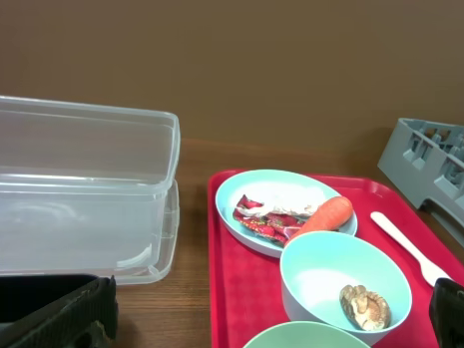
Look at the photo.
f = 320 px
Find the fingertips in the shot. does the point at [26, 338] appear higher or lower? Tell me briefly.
The point at [26, 338] is lower in the shot.
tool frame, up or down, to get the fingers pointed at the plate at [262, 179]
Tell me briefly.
Shift down.
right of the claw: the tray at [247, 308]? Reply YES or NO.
NO.
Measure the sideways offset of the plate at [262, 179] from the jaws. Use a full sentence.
In the left-right direction, the plate at [262, 179] is displaced from the claw by 20 mm left.
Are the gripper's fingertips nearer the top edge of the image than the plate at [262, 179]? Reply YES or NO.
NO.
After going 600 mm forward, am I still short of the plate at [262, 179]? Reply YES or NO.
NO.
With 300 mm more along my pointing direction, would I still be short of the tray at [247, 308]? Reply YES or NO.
NO.
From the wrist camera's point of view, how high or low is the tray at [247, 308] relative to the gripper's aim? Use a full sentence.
Measured in the wrist cam image, the tray at [247, 308]'s vertical distance from the end effector's aim line is 166 mm down.
